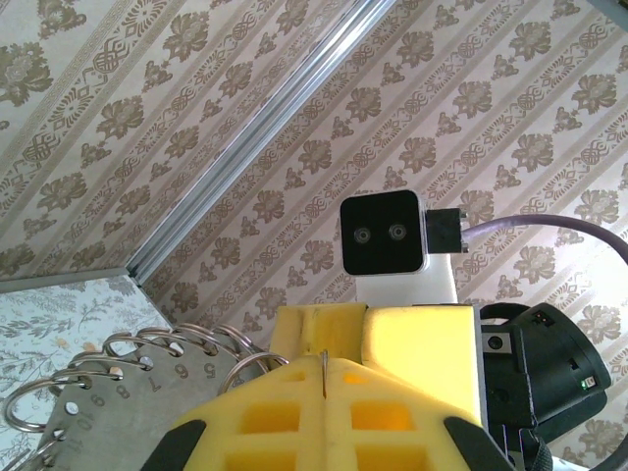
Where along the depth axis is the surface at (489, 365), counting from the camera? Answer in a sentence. In camera coordinates, the surface at (489, 365) has a depth of 16.5 centimetres.
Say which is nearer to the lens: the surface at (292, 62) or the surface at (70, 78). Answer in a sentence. Of the surface at (292, 62) and the surface at (70, 78), the camera is closer to the surface at (70, 78).
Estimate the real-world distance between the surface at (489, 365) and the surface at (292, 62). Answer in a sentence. As the crow flies, the surface at (489, 365) to the surface at (292, 62) is 65.6 centimetres.
